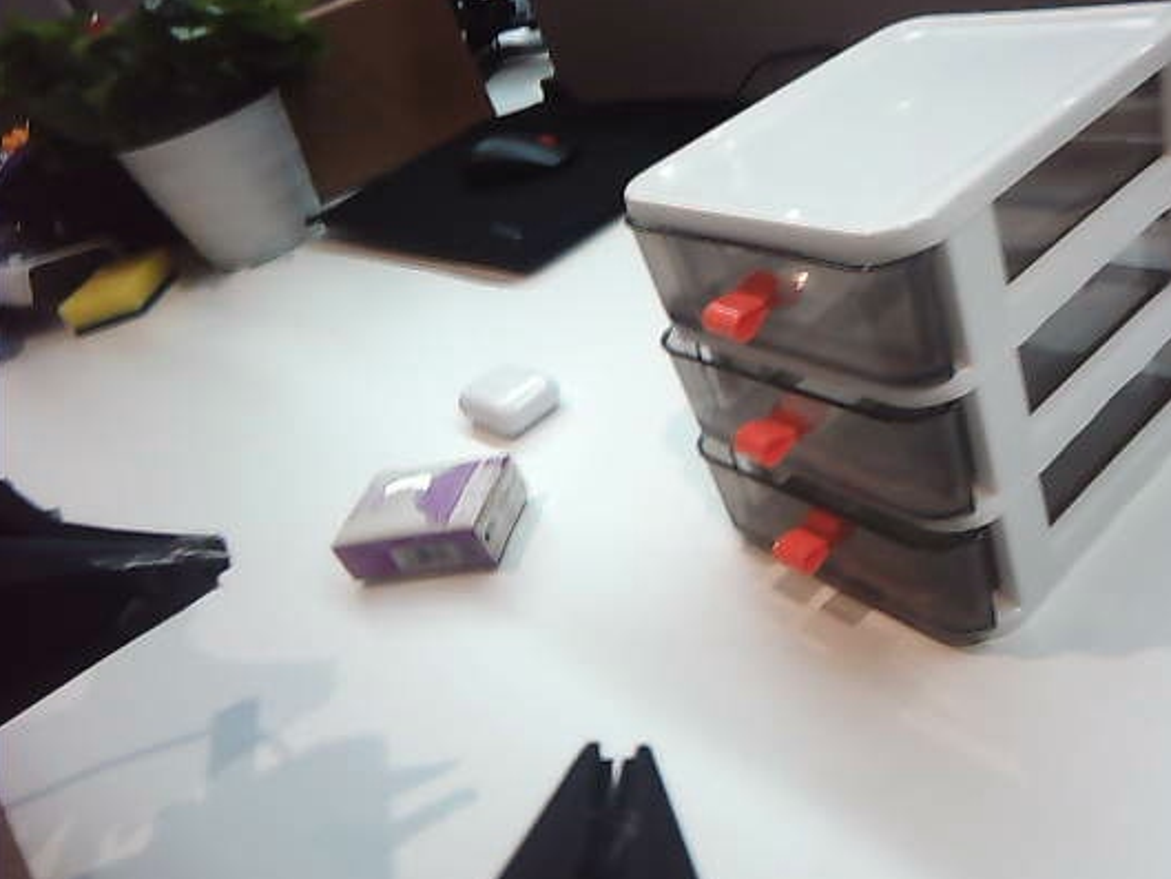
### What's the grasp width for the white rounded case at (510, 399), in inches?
Roughly 1.9 in.

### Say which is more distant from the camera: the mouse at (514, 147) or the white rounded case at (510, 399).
The mouse.

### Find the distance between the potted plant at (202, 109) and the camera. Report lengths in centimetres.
Roughly 91.4 cm.

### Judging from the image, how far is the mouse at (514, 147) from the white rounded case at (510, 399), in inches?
Roughly 15.1 in.

